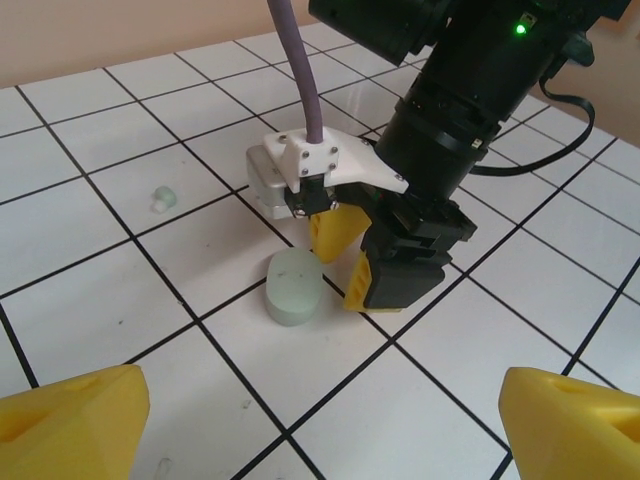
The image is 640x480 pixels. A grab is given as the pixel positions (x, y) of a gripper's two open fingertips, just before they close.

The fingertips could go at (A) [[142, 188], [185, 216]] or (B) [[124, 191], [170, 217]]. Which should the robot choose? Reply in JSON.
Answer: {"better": "A", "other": "slips"}

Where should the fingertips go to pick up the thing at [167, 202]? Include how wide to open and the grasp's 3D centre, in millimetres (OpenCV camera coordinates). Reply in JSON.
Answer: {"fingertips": [[147, 193], [178, 211]], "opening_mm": 38, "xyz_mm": [-139, -36, 353]}

